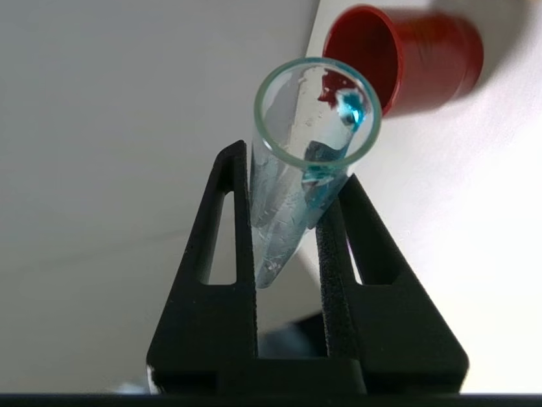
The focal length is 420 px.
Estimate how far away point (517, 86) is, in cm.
28.4
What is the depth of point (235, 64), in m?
0.470
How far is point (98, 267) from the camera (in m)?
0.587
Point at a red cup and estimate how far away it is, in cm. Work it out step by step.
Pixel: (415, 60)
Edges: (398, 116), (406, 10)
Apparent span = √((406 − 398)² + (116 − 10)²) = 106 px
Actual span ≈ 7.2 cm
Depth = focal length × actual span / apparent span = 420 × 7.2 / 106 = 28.5 cm
